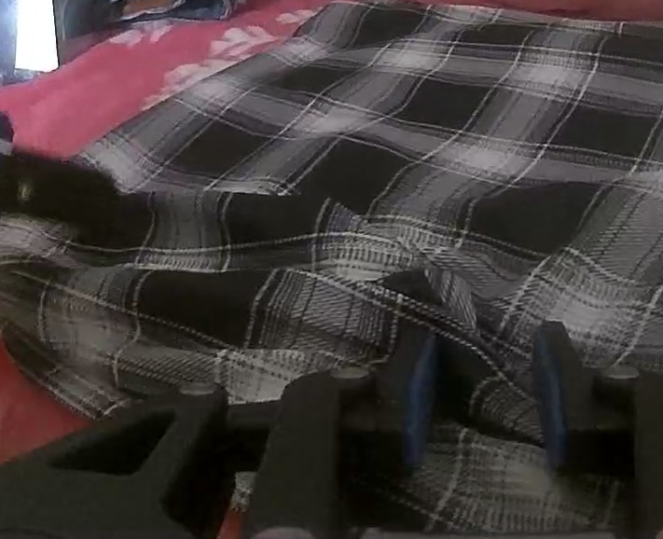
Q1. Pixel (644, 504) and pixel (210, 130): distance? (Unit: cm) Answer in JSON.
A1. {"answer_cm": 23.8}

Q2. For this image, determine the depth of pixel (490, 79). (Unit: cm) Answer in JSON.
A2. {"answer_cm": 25.5}

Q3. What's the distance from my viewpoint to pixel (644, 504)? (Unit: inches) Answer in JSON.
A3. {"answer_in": 2.4}

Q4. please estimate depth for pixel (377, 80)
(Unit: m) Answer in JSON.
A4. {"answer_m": 0.276}

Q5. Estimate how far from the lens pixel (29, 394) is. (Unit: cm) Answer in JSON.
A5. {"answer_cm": 21.2}

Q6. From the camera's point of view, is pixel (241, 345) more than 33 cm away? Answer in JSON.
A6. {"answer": false}

